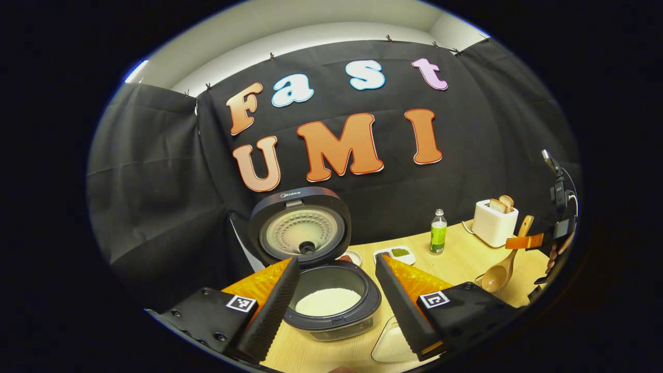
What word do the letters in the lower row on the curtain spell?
UMI
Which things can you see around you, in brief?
I can see an open rice cooker, a bottle with a green label, a white toaster with bread, a wooden spoon, shallow dishes and big letters on a black curtain.
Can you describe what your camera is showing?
My gripper is reaching over a light wooden table toward an open rice cooker, with a black curtain carrying large decorative letters behind it.
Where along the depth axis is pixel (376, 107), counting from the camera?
26.3 inches.
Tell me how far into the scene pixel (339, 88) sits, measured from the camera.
26.7 inches.
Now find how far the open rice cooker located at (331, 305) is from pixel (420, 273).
15.5 inches.
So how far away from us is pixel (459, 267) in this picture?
15.5 inches.
